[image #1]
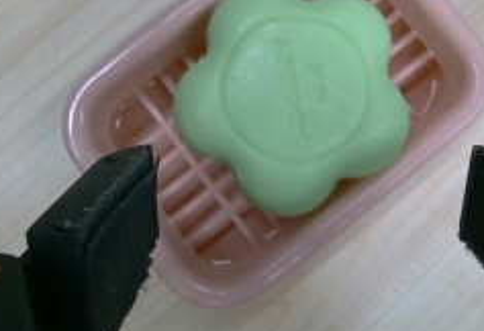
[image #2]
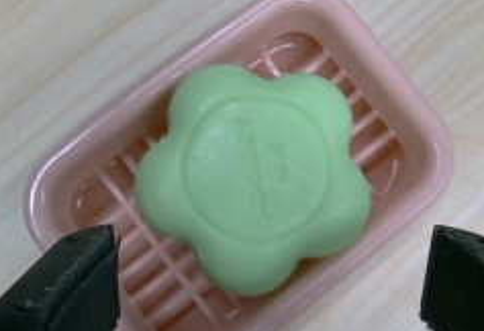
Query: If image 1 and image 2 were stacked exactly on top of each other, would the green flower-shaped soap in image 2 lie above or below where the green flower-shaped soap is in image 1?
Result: below
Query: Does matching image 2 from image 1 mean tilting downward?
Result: no
